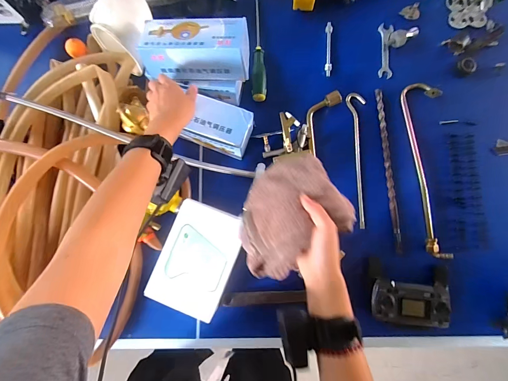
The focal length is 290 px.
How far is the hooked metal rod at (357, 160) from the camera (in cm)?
60.4
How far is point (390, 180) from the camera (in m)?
0.588
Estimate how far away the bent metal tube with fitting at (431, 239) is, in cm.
58.8
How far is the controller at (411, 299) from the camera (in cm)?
54.8
